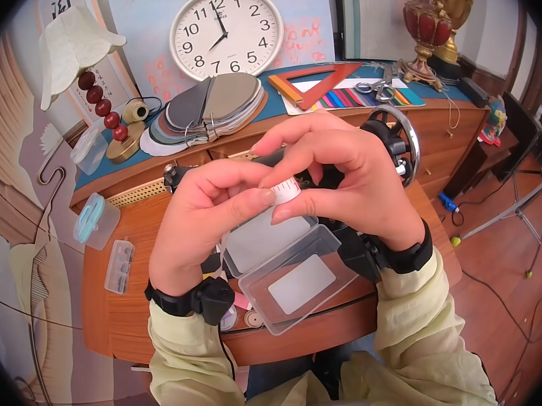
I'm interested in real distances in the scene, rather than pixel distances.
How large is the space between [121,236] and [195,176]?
1.519ft

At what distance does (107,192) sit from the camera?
1.393ft

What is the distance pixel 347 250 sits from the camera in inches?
7.60

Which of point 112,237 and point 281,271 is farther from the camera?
point 112,237

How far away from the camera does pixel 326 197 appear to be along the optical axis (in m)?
0.140

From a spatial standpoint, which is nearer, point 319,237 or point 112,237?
point 319,237

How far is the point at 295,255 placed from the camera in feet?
1.205

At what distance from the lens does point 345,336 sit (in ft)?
0.878

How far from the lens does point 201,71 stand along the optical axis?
19.56 inches

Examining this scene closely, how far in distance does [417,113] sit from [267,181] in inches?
21.69

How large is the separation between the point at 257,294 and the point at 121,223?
0.417 meters

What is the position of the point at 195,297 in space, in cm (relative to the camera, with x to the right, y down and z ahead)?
(-8.1, 10.1, 19.4)

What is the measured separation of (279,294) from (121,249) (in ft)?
1.278

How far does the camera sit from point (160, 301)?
0.181 metres

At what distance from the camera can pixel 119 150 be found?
0.444 metres

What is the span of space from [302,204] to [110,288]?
1.613ft

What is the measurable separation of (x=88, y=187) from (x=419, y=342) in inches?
31.97

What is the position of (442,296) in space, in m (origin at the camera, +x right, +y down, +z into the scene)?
(0.215, 0.118, 0.174)

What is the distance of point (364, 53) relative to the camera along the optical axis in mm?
524

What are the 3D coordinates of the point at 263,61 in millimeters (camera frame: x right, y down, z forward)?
(-23, -411, 503)
